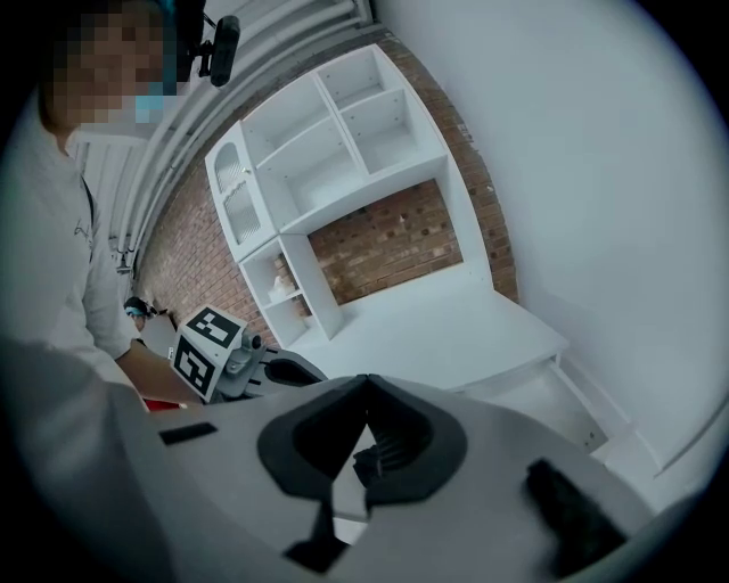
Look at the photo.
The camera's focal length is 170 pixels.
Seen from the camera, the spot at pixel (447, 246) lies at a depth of 0.844 metres.
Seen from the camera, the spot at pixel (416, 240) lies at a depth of 0.868 metres.
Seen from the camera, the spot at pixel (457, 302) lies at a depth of 0.591 metres.
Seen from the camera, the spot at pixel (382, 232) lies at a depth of 0.887 metres.
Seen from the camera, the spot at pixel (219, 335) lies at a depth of 0.151 metres.
